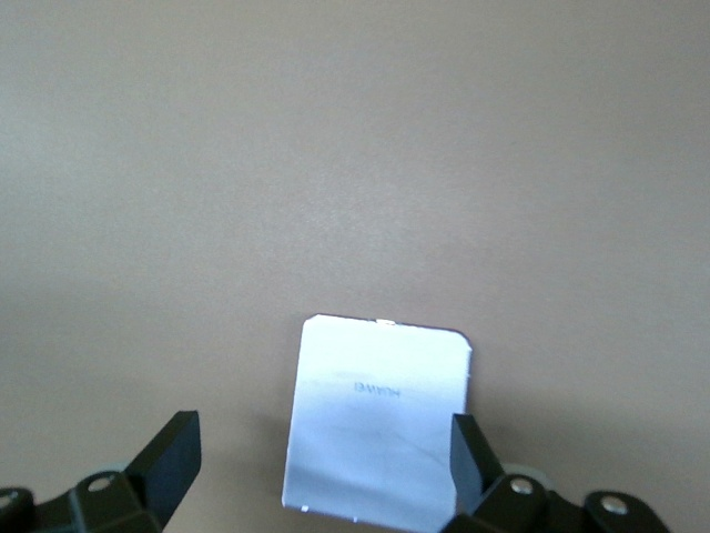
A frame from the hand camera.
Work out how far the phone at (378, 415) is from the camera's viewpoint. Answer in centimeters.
around 19.2cm
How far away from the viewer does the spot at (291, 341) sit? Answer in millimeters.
around 210mm
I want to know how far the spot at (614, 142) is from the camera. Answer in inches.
around 8.0in
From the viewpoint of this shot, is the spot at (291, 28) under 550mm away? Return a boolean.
true
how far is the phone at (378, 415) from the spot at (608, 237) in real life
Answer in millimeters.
around 134mm
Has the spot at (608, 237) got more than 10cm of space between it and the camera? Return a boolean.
true
